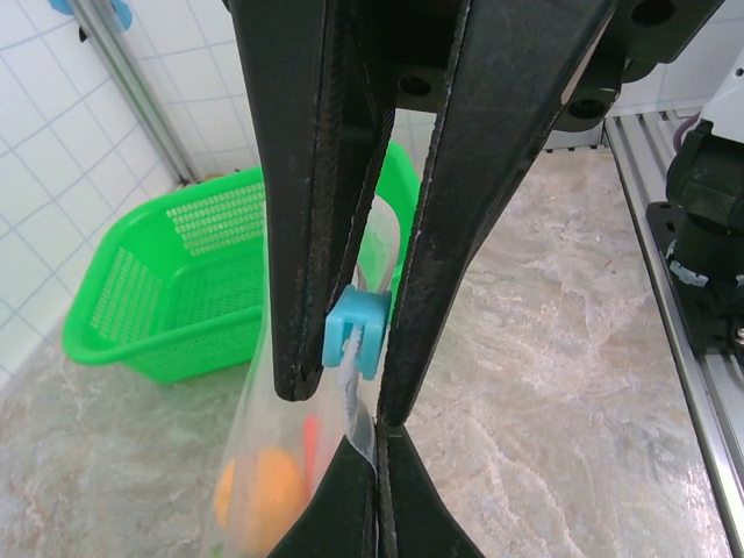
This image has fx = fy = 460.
Relative to the gripper, where exactly is the small blue slider at (360, 308): left/right, above/below, ahead/behind (cm)? Leave out the unit. Count right and up and forward as positive.
(-0.3, 3.3, -0.3)

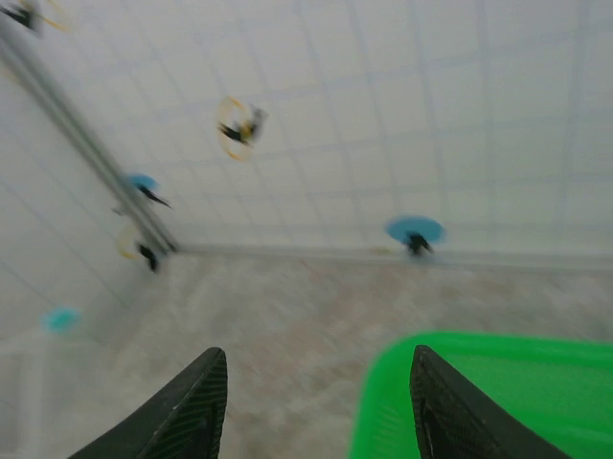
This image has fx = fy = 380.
Relative to the gripper, where exactly is the green basket at (552, 382): left/right, above/below, ahead/behind (cm)? Leave out the unit. Use signs: + is right and up and forward.
(21.1, -19.4, 16.9)

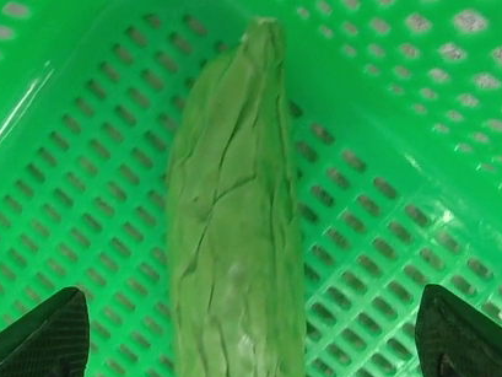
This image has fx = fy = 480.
Relative to the gripper, where exactly is the cucumber at (233, 238): left/right, above/below, ahead/behind (cm)? Leave out the unit. Positive means right and up and forward.
(-0.4, 0.6, 1.6)

